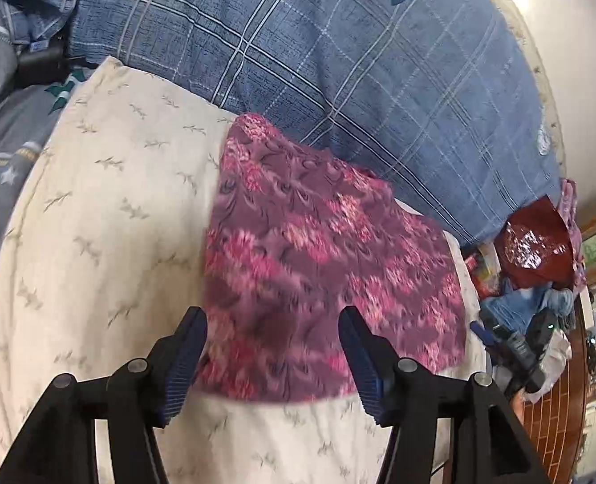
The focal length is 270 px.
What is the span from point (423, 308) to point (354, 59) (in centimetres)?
35.7

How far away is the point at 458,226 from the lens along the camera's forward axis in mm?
569

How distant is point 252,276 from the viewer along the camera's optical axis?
0.210m

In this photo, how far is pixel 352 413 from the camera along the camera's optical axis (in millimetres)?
228

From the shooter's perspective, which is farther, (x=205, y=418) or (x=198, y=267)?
(x=198, y=267)

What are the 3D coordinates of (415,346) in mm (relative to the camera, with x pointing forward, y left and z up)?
(328, -160, -139)

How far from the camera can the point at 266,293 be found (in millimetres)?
212

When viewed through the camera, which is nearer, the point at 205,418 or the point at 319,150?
the point at 205,418

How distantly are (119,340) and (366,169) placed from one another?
1.281 ft

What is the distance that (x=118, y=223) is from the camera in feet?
0.584

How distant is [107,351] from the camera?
0.464 ft

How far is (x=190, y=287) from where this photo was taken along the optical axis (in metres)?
0.195

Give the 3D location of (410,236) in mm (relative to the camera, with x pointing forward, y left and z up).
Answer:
(441, -192, 9)

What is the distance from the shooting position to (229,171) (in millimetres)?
252

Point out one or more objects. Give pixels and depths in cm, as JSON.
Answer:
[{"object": "blue plaid bedding", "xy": [330, 60], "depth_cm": 27.7}, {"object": "cream leaf-patterned pillow", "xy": [108, 217], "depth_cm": 17.5}]

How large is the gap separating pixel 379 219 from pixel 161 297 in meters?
0.312

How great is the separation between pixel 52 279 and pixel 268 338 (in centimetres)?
16.6

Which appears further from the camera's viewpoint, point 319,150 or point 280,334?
point 319,150
